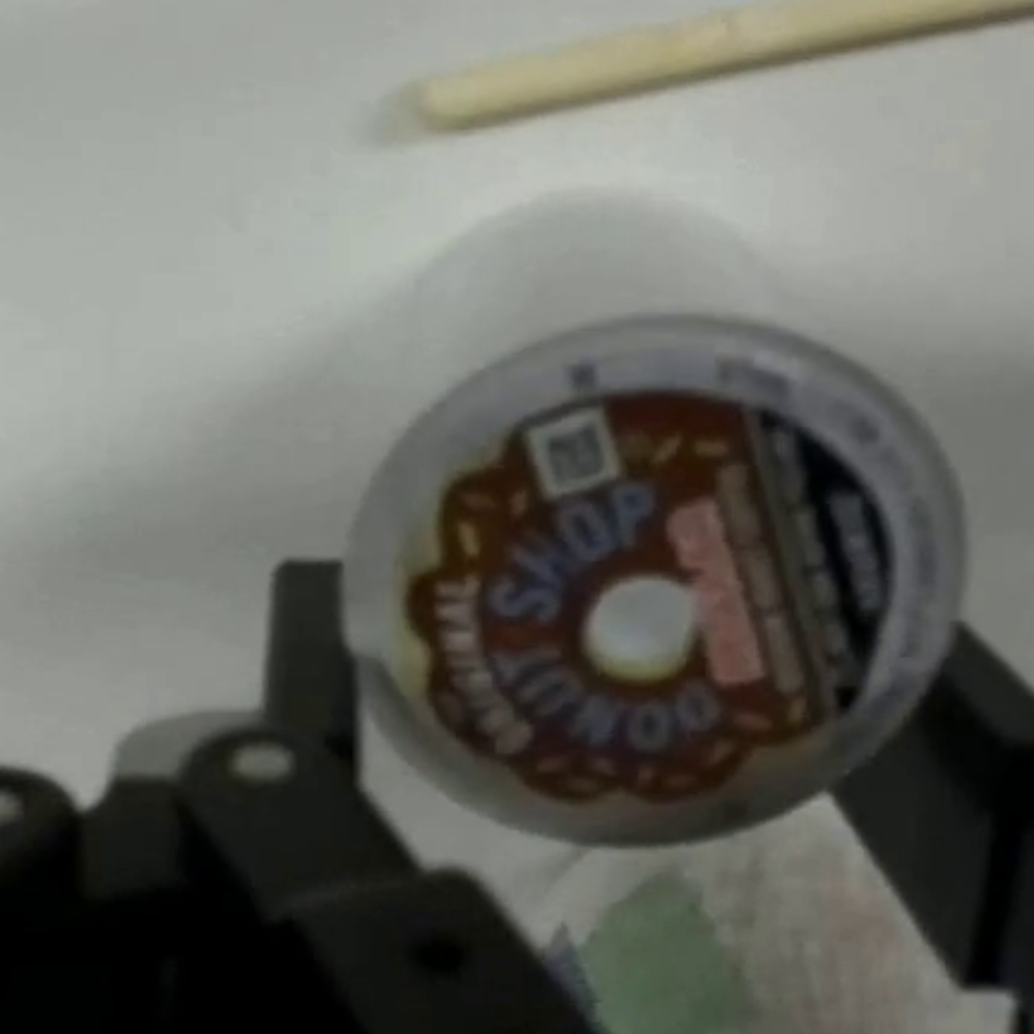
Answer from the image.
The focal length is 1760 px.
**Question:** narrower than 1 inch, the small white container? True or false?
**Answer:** False.

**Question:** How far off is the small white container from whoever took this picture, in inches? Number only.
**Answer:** 5.7

